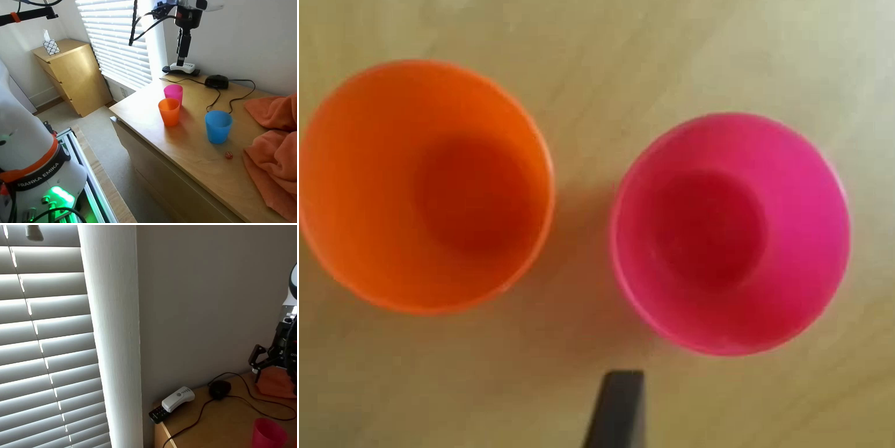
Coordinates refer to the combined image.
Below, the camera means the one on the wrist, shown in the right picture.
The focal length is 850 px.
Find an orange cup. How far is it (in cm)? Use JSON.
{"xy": [424, 189], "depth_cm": 33.4}
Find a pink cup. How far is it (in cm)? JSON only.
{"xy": [730, 233], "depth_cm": 34.3}
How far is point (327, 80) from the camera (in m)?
0.330
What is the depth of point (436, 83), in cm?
27.3
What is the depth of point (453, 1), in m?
0.331
